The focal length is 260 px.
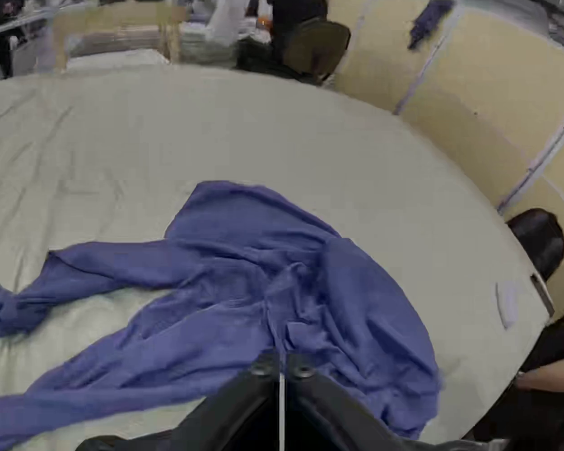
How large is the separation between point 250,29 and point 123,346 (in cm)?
220.4

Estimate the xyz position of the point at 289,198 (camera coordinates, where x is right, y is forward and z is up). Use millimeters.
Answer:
(12, 402, 42)

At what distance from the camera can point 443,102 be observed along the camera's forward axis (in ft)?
4.39

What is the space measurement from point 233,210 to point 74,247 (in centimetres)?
20.8

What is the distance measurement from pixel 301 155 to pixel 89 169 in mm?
386

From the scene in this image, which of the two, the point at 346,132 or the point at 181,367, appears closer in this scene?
the point at 181,367

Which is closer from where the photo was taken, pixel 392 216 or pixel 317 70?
pixel 392 216

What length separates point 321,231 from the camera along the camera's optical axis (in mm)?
361

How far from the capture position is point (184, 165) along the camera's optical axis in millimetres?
383

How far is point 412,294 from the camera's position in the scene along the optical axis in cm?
34.9

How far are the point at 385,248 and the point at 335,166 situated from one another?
21.0 cm

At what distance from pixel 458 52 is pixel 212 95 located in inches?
64.93

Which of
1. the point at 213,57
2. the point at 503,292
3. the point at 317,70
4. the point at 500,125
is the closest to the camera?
the point at 503,292

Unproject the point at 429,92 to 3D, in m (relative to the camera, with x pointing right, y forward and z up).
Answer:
(1.002, 1.435, 0.933)

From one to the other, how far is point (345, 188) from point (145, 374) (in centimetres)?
42.7

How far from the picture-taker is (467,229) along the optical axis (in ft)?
1.82

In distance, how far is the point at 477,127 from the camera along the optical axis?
3.775 feet

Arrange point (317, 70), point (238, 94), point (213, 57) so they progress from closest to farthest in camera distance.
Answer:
point (238, 94), point (317, 70), point (213, 57)

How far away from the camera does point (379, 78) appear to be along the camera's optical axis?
1842mm

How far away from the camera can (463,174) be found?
2.846 ft

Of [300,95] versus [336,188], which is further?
[300,95]

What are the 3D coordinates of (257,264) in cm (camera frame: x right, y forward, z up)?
(-2.8, 29.0, -4.4)

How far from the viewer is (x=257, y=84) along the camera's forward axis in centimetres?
74.6
